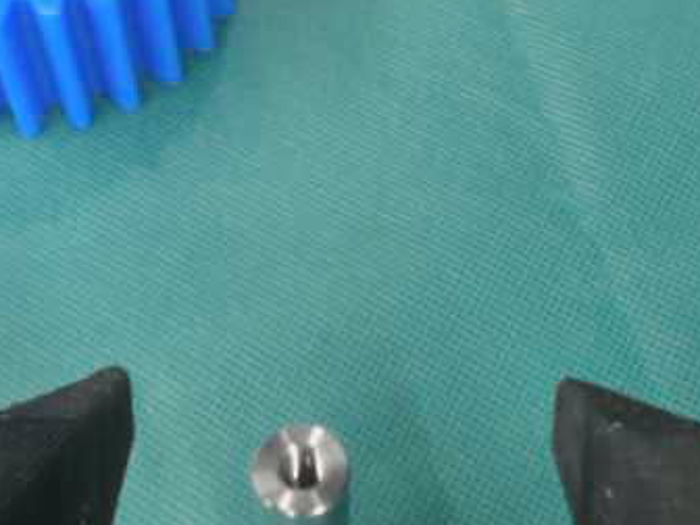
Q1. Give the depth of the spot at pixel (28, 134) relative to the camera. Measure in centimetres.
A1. 24.6 centimetres

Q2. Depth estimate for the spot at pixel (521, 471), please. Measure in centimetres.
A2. 20.8 centimetres

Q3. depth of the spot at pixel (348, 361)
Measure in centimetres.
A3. 21.9 centimetres

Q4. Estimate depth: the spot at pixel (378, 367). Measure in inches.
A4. 8.6 inches

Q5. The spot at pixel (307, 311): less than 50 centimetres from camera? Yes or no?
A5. yes

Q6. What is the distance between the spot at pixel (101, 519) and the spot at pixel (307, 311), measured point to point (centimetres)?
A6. 8.7 centimetres

